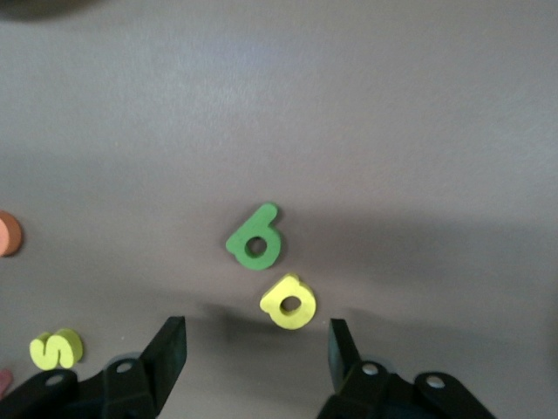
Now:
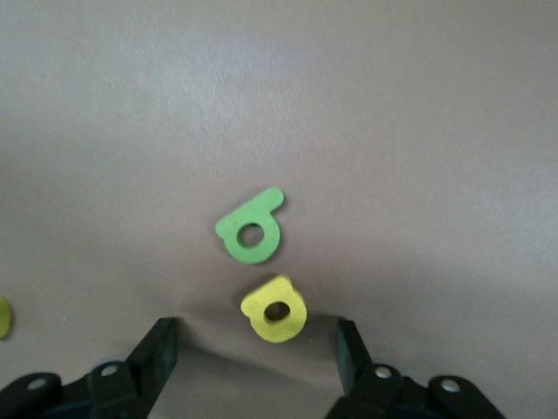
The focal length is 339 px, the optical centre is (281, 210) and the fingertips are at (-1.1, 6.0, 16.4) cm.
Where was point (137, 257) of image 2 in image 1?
[168, 279]
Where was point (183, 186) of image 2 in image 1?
[192, 215]
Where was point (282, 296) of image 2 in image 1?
[292, 291]
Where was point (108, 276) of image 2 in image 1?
[149, 299]
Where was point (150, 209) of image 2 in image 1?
[169, 238]
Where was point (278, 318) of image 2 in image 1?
[293, 309]
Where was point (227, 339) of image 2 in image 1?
[254, 332]
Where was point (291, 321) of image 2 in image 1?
[304, 310]
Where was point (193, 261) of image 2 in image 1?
[213, 275]
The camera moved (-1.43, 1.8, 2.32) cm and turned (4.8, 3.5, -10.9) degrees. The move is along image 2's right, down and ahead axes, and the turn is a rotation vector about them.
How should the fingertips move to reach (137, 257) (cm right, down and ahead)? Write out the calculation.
In image 1: (168, 279)
Lens distortion: small
Without the rotation = (168, 279) rotated by (-4.8, -3.5, 10.9) degrees = (128, 285)
Parallax in y = 285 − 257 = 28 px
Pixels from centre = 285 − 210 = 75 px
Depth = (focal length × move down − pixels from centre × move ahead) ÷ parallax = (339 × 1.8 − 75 × 2.32) ÷ 28 = (610.2 − 174) ÷ 28 = 436.2 ÷ 28 = 15.6 cm
Right of the camera = (x − centre x) × depth ÷ focal length = (137 − 281) × 15.6 ÷ 339 = -6.6 cm
Down from the camera = (y − centre y) × depth ÷ focal length = (257 − 210) × 15.6 ÷ 339 = 2.2 cm
From the fingertips = (right, down, depth) − fingertips = (-6.6, 2.2, 15.6) − (-1.1, 6.0, 16.4) = (-5.5, -3.8, -0.8) cm
Would the fingertips close on that exact spot? no
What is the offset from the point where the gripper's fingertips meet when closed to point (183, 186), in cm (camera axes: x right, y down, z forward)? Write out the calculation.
In image 1: (192, 215)
Lens distortion: small
Without the rotation = (192, 215) rotated by (-4.8, -3.5, 10.9) degrees = (167, 224)
Parallax in y = 224 − 186 = 38 px
Pixels from centre = 224 − 210 = 14 px
Depth = (focal length × move down − pixels from centre × move ahead) ÷ parallax = (339 × 1.8 − 14 × 2.32) ÷ 38 = (610.2 − 32.48) ÷ 38 = 577.72 ÷ 38 = 15.2 cm
Right of the camera = (x − centre x) × depth ÷ focal length = (183 − 281) × 15.2 ÷ 339 = -4.4 cm
Down from the camera = (y − centre y) × depth ÷ focal length = (186 − 210) × 15.2 ÷ 339 = -1.1 cm
From the fingertips = (right, down, depth) − fingertips = (-4.4, -1.1, 15.2) − (-1.1, 6.0, 16.4) = (-3.3, -7.1, -1.2) cm
Would the fingertips close on that exact spot? no
